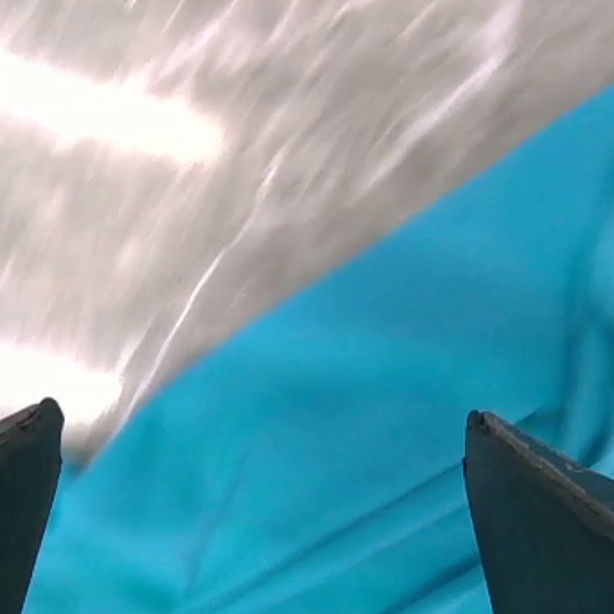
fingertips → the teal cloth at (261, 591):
19.2 cm.
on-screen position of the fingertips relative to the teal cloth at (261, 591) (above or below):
Above.
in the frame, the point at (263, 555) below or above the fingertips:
Below.
